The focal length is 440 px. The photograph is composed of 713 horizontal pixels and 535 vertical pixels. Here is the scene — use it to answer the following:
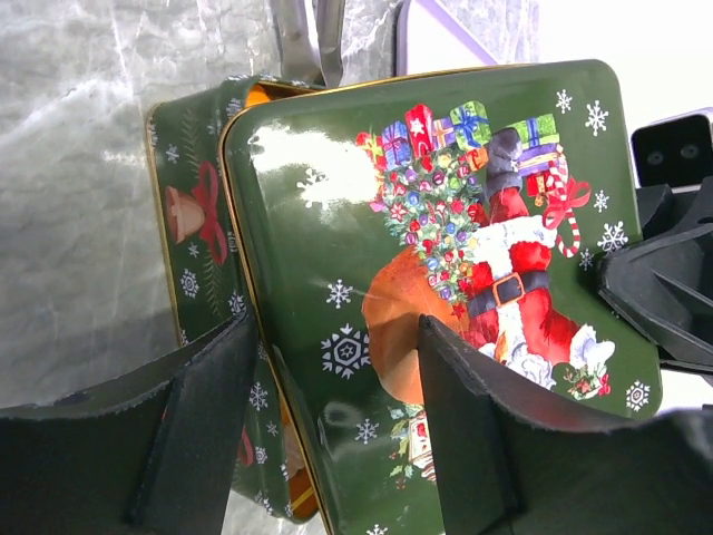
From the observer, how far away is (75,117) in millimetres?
146

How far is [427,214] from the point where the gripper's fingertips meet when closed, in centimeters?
4.8

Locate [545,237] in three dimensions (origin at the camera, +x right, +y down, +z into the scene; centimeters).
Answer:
(7.7, -1.3, 17.5)

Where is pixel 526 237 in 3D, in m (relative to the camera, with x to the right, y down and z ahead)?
(0.067, -0.013, 0.171)

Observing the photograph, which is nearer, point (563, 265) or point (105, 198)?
point (105, 198)

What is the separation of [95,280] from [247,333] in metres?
0.065

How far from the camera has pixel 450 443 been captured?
100 mm

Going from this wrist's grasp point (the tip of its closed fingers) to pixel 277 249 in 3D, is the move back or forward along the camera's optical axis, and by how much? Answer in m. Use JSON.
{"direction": "back", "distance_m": 0.019}

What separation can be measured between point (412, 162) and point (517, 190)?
0.048m

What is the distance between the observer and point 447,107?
0.153m

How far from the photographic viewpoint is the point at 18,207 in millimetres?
135

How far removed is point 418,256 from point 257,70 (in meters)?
0.129

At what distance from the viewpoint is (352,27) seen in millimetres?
268

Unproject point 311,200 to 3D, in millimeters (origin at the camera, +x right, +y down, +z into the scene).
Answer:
(-13, -22, 134)

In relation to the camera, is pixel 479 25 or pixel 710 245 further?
pixel 479 25

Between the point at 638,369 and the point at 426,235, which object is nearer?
the point at 426,235

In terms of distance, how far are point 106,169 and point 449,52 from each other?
311 millimetres

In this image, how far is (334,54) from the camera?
0.233 meters

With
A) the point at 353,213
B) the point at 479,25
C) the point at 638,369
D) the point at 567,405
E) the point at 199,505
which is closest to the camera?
the point at 567,405

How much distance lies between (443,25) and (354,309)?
1.031 ft

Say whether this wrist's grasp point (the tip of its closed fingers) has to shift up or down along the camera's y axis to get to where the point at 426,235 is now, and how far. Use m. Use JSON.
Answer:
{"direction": "up", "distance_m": 0.030}

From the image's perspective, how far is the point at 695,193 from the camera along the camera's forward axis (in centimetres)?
24.0

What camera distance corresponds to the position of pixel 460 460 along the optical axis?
0.091 metres

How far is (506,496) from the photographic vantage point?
6.5 centimetres

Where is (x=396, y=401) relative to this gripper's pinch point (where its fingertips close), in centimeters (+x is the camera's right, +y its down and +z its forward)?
(2.0, 2.8, 0.3)

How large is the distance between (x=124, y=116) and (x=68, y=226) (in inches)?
1.79

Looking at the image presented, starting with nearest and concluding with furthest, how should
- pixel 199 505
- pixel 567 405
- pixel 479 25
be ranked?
pixel 567 405 → pixel 199 505 → pixel 479 25
